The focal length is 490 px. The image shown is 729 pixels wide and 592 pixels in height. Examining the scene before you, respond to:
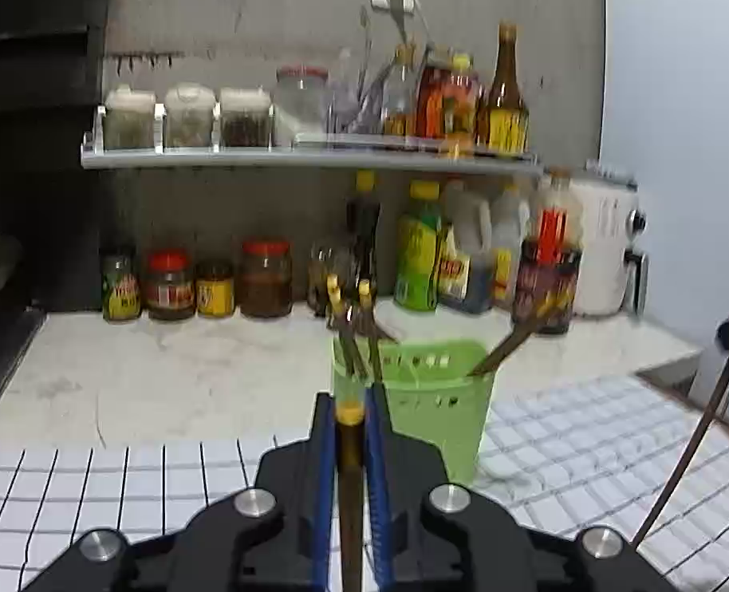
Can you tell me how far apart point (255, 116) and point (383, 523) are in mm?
727

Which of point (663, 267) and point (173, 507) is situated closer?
point (173, 507)

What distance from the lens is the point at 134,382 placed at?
590 millimetres

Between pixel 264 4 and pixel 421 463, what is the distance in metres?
0.85

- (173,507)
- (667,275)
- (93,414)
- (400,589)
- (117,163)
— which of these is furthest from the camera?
(667,275)

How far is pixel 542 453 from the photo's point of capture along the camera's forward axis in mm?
500

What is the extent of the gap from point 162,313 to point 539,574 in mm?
797

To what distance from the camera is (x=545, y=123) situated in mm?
1002

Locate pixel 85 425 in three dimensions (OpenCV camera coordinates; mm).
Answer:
(-314, 149, 480)

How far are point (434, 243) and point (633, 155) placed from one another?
53.0cm

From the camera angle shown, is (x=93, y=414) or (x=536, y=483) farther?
(x=93, y=414)

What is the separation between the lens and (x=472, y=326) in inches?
34.46

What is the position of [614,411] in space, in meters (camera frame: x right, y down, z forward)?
(0.338, 0.156, 0.591)

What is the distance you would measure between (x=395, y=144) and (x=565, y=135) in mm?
496

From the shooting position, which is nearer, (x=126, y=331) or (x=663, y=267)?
(x=126, y=331)

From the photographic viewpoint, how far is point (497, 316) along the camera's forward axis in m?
0.92

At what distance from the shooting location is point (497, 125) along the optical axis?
32.80 inches

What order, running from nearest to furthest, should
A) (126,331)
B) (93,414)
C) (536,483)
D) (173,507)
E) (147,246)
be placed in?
(173,507) → (536,483) → (93,414) → (126,331) → (147,246)

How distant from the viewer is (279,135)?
0.74 meters

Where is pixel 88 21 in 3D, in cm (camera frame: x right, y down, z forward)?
(-43.2, -43.2, 59.7)

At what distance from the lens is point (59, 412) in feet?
1.62

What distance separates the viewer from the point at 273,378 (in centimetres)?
63.9

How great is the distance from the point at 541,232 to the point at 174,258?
62.3cm
